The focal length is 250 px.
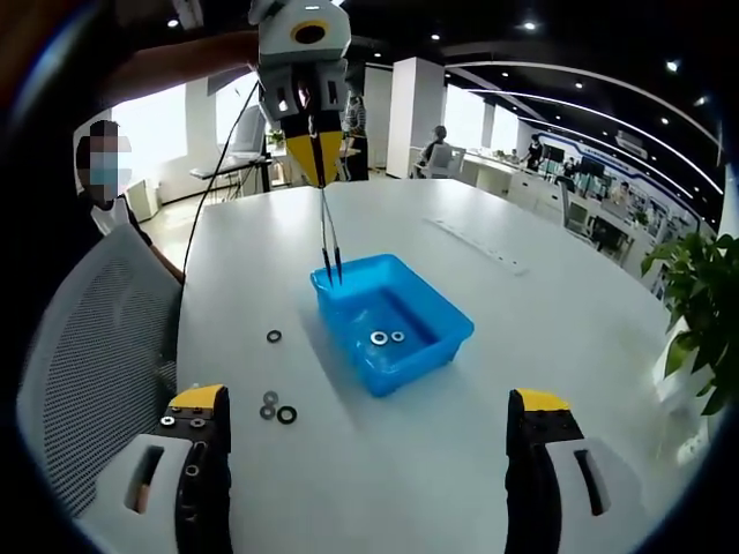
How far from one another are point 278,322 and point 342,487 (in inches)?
8.22

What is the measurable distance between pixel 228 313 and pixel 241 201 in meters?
0.589

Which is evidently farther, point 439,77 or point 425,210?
point 439,77

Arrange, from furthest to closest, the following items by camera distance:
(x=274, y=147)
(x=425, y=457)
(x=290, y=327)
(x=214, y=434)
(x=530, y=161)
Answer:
(x=530, y=161)
(x=274, y=147)
(x=290, y=327)
(x=425, y=457)
(x=214, y=434)

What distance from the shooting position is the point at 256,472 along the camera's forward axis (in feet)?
0.464

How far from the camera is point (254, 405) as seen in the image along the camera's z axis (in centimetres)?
19.6

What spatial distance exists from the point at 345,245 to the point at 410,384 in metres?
0.310

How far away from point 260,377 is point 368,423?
0.120 meters

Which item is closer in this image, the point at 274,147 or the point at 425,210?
the point at 425,210

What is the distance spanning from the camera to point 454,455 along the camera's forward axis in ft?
0.550

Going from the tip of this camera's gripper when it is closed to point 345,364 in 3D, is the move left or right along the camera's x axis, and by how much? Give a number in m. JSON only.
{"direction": "left", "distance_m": 0.031}

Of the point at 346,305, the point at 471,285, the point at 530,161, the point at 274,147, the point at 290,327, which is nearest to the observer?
the point at 290,327

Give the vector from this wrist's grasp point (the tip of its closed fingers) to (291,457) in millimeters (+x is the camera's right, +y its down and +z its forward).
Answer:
(-71, 86, 35)

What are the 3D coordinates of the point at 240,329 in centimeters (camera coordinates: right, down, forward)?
(-16.4, 5.9, 27.5)

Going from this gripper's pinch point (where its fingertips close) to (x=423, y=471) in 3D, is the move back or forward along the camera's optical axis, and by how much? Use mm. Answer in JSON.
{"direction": "forward", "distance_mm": 31}

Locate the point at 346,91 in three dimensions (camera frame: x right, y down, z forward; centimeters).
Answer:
(-2.1, -17.2, 16.9)

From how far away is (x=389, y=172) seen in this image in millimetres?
4457

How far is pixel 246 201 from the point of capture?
717mm

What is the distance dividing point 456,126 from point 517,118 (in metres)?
2.295

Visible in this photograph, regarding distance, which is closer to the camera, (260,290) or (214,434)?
(214,434)

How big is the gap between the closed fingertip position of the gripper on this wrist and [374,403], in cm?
10.2

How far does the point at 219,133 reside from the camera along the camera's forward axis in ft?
9.965

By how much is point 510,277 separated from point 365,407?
0.366m

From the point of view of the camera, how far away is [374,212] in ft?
2.082

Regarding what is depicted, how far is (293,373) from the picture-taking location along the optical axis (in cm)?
23.4

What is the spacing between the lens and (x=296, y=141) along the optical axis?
0.548 feet

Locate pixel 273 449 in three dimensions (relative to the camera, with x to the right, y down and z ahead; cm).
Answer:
(-8.4, 14.4, 16.3)
